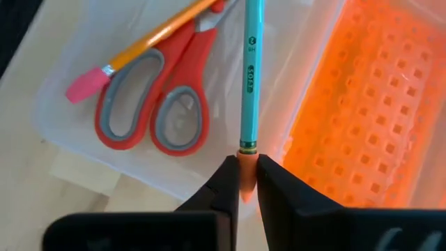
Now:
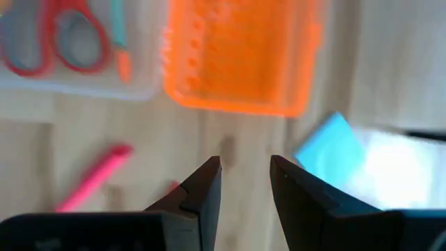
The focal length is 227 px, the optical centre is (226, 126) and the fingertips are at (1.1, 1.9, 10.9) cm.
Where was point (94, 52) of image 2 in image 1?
[191, 135]
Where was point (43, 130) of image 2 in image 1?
[95, 200]
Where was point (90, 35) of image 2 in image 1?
[194, 116]
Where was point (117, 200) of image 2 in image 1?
out of view
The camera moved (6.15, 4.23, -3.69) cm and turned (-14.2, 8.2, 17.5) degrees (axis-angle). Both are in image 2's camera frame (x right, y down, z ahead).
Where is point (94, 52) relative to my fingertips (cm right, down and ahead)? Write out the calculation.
Match in image 1: (191, 135)
Lens distortion: small
With the camera's turn undone = (191, 135) rotated by (14.2, -8.2, -17.5) degrees = (152, 94)
Parallax in x = 152 − 94 = 58 px
Pixels from centre = 152 − 226 = -74 px
Depth = (focal length × move right − pixels from centre × move ahead) ÷ parallax = (227 × 6.15 − (-74) × (-3.69)) ÷ 58 = (1396.05 − 273.06) ÷ 58 = 1122.99 ÷ 58 = 19.4 cm
Right of the camera ≈ -11.4 cm
Down from the camera ≈ -6.4 cm
Offset = (right, down, depth) − fingertips = (-11.4, -6.4, 19.4) − (1.1, 1.9, 10.9) = (-12.5, -8.3, 8.5) cm
Is that point where the fingertips would close? no
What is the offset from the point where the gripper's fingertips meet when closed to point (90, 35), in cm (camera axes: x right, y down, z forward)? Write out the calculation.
Match in image 1: (194, 116)
Lens distortion: small
With the camera's turn undone = (194, 116) rotated by (14.2, -8.2, -17.5) degrees = (148, 74)
Parallax in x = 148 − 90 = 58 px
Pixels from centre = 148 − 226 = -78 px
Depth = (focal length × move right − pixels from centre × move ahead) ÷ parallax = (227 × 6.15 − (-78) × (-3.69)) ÷ 58 = (1396.05 − 287.82) ÷ 58 = 1108.23 ÷ 58 = 19.1 cm
Right of the camera ≈ -11.6 cm
Down from the camera ≈ -7.8 cm
Offset = (right, down, depth) − fingertips = (-11.6, -7.8, 19.1) − (1.1, 1.9, 10.9) = (-12.7, -9.7, 8.2) cm
Is that point where the fingertips would close? no
